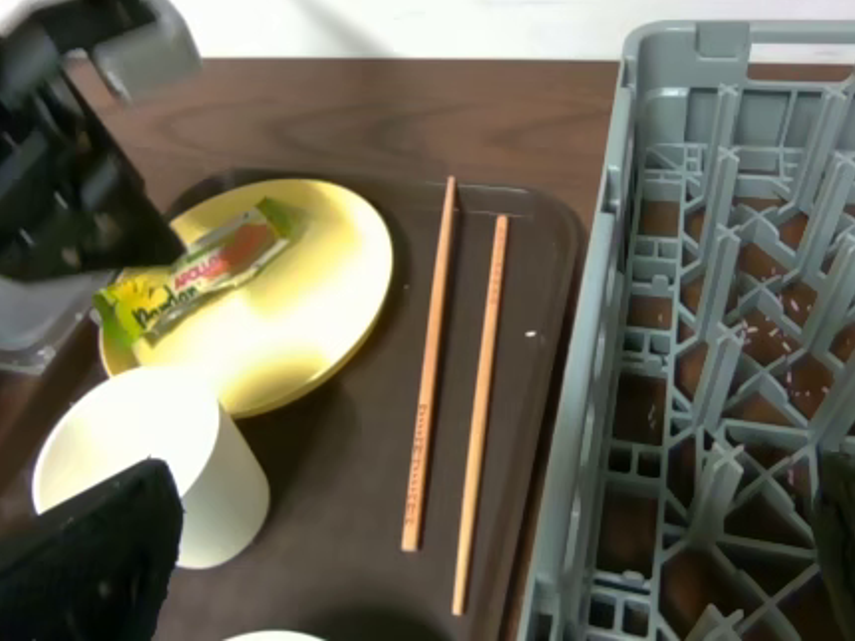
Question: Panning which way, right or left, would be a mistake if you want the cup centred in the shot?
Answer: Right.

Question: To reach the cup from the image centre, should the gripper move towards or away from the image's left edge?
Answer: Towards.

